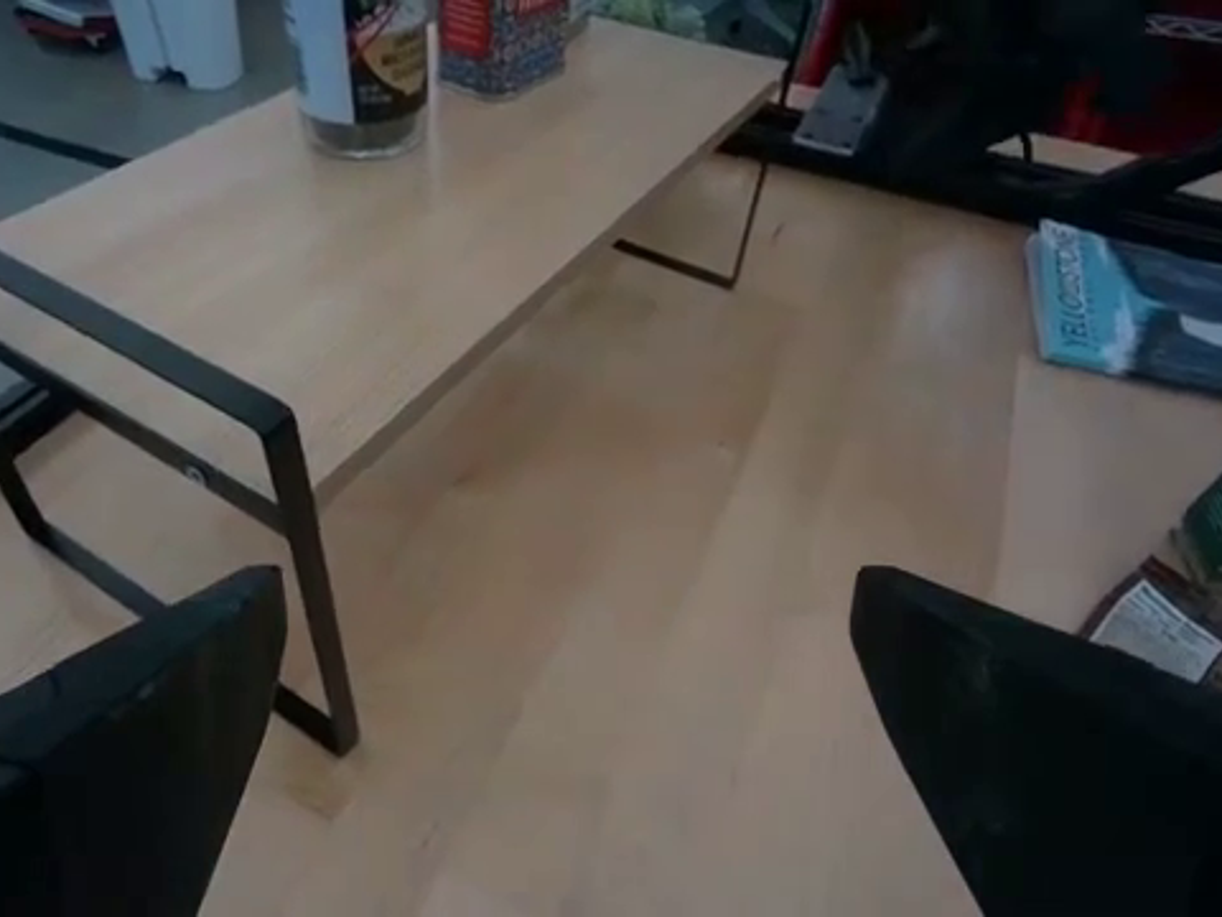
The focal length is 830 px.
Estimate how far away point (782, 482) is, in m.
0.435
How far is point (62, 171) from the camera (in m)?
2.196
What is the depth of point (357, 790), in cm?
31.7
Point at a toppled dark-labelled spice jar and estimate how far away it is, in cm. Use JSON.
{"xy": [355, 75], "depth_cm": 33.9}
